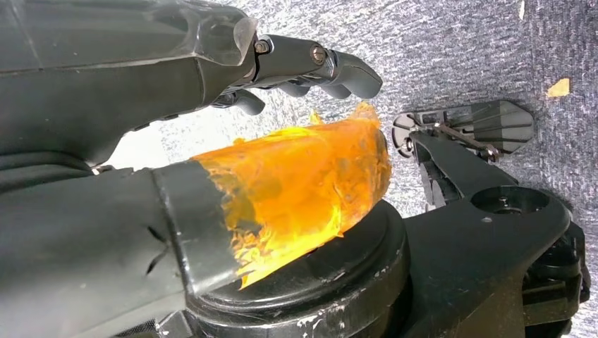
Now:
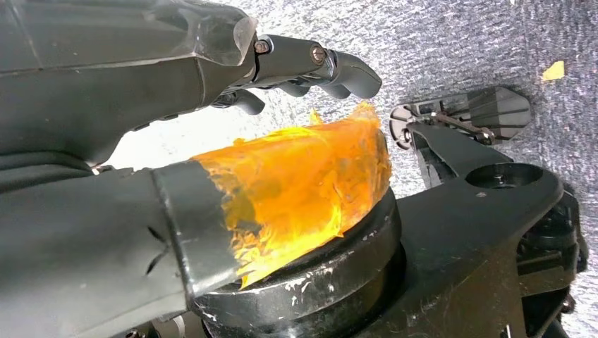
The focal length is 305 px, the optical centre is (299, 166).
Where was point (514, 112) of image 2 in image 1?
[517, 126]
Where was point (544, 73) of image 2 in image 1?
[549, 89]
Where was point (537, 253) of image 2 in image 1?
[540, 281]
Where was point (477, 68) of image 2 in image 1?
[482, 81]
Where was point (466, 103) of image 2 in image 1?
[470, 115]
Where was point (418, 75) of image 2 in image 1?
[423, 84]
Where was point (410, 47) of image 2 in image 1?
[416, 56]
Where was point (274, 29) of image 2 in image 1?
[280, 31]
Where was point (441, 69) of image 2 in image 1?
[446, 79]
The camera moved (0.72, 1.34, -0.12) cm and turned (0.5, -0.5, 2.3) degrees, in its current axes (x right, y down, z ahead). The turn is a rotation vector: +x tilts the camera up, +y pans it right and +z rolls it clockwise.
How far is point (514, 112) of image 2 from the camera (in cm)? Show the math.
In image 1: (517, 126)
Lens distortion: small
Without the rotation = (517, 126) rotated by (-0.5, 0.5, -2.3) degrees = (519, 120)
Parallax in y = 120 - 112 = 8 px, too small to triangulate
Estimated depth ≈ 48.7 cm
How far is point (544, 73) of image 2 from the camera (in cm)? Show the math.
In image 1: (549, 89)
Lens distortion: small
Without the rotation = (549, 89) rotated by (-0.5, 0.5, -2.3) degrees = (550, 81)
Parallax in y = 81 - 73 = 8 px, too small to triangulate
Estimated depth ≈ 46.0 cm
